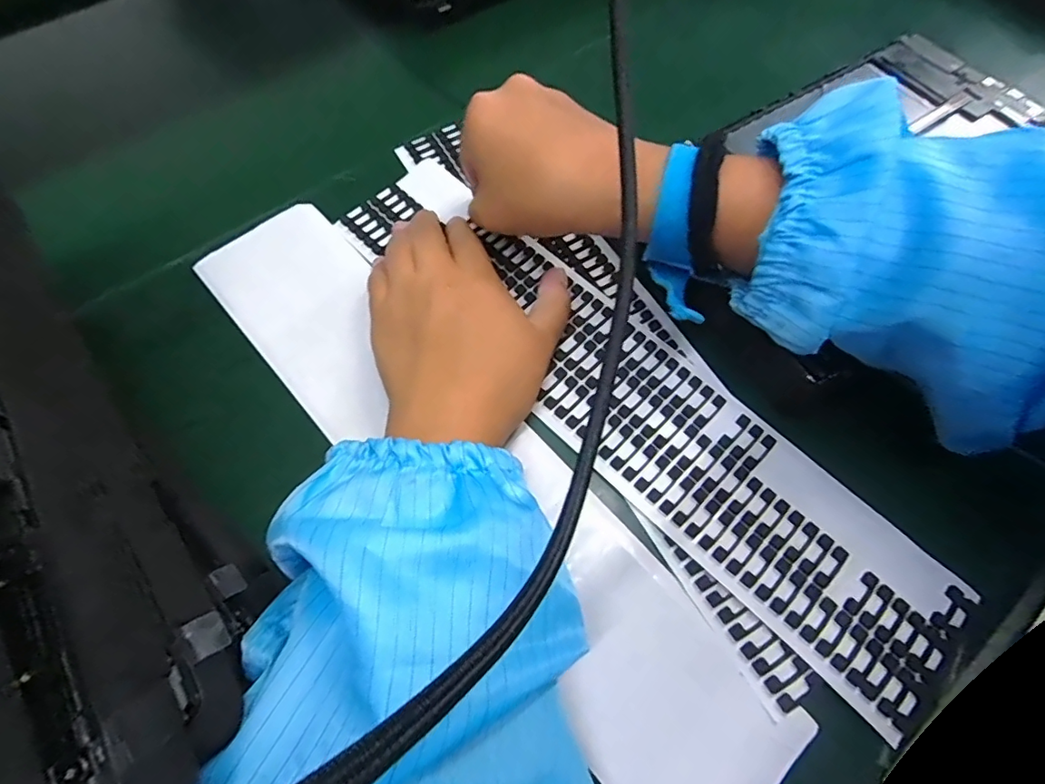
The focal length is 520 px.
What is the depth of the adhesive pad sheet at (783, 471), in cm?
25.3
